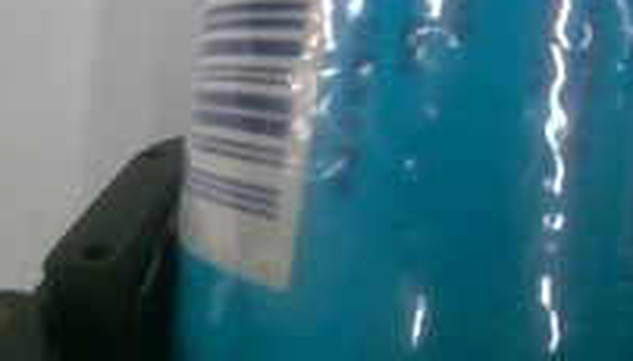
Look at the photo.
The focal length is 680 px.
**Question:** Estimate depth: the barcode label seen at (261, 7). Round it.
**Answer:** 0.07 meters

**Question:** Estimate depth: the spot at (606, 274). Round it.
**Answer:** 0.06 meters

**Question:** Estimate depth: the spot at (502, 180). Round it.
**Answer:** 0.06 meters

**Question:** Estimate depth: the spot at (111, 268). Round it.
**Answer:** 0.07 meters

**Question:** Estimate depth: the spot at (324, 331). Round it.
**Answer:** 0.07 meters

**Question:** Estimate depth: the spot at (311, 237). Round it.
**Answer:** 0.07 meters

